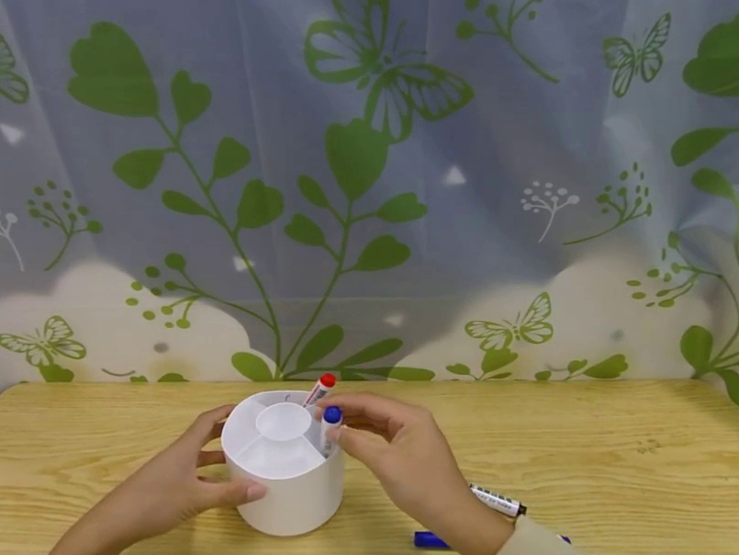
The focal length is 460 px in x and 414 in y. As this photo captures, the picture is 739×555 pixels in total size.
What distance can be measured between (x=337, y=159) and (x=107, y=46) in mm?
228

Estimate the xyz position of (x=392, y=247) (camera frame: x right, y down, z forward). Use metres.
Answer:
(0.024, -0.036, 0.514)

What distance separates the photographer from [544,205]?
0.52m

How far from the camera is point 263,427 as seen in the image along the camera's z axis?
418 millimetres

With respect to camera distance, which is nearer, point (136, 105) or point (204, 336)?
point (136, 105)

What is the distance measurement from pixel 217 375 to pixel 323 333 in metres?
0.17

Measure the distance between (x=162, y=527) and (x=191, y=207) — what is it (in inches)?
12.99

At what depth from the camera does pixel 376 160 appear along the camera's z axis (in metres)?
0.47

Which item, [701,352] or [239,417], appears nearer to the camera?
[239,417]

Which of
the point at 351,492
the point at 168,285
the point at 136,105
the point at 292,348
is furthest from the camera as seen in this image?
the point at 292,348

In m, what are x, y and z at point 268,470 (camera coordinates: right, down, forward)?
(-0.087, 0.186, 0.388)

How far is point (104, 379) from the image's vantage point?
0.62 meters

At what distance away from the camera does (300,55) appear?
407mm

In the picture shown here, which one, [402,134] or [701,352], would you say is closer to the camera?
[402,134]

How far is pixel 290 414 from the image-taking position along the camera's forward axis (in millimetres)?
439

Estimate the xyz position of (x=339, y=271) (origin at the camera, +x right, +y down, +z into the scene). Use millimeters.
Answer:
(-34, -7, 530)

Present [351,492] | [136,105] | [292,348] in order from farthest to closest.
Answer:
[292,348] → [351,492] → [136,105]

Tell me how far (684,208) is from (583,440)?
0.32 m

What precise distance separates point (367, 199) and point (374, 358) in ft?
0.84

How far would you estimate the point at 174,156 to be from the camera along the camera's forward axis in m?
0.45

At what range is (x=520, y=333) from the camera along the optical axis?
0.60 m

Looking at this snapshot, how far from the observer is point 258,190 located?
47.6 centimetres

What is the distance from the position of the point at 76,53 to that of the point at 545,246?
52.1 cm
